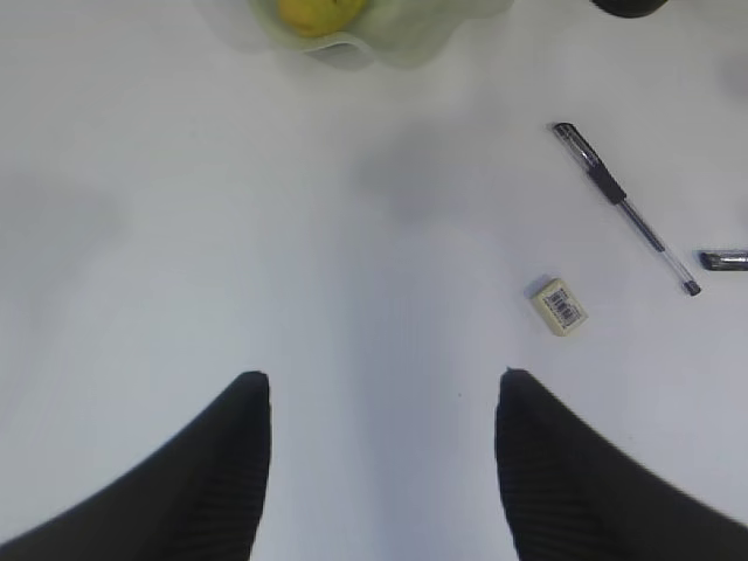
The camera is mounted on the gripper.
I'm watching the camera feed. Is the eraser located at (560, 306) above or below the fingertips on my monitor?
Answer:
Above
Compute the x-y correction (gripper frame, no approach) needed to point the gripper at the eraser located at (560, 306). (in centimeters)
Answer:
Right 11.5 centimeters / down 8.7 centimeters
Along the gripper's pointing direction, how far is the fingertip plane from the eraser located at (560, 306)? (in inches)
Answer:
9.2 inches
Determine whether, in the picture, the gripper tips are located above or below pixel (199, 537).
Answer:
Above
